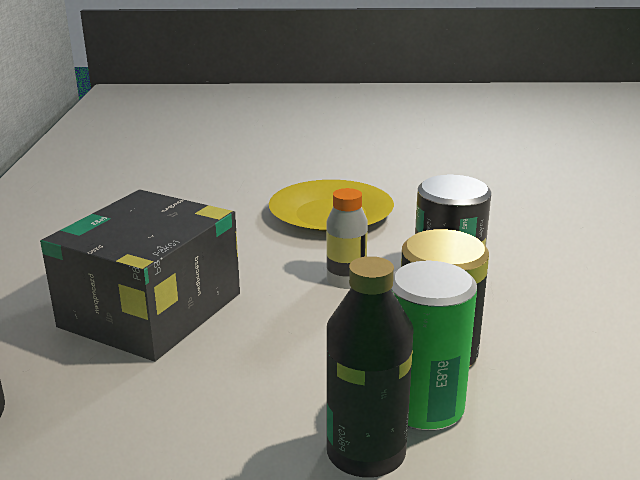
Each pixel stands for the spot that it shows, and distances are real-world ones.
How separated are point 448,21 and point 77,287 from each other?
3.434ft

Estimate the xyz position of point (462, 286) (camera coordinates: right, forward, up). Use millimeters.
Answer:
(106, 563, -34)

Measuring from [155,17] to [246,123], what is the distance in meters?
0.36

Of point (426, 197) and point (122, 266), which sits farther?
point (426, 197)

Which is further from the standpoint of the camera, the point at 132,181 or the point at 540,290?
the point at 132,181

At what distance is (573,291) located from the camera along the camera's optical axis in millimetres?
797

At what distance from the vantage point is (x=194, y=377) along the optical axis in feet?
2.19

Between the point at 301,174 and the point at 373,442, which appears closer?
the point at 373,442

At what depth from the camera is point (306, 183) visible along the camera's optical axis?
1.02 metres

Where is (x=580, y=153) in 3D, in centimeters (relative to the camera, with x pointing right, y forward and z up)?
(40.3, 117.4, 13.4)

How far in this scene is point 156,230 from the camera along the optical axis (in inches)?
28.06

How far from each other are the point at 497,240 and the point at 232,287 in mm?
330

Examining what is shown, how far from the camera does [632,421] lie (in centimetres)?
61.1

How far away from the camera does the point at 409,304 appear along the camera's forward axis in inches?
21.80

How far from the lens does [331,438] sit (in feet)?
1.84

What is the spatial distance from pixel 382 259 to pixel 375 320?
0.04 metres

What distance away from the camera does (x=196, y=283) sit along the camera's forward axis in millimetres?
718

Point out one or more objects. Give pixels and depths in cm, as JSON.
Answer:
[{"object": "plate", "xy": [318, 202], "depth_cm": 99.8}, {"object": "bottle", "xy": [368, 373], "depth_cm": 51.5}]
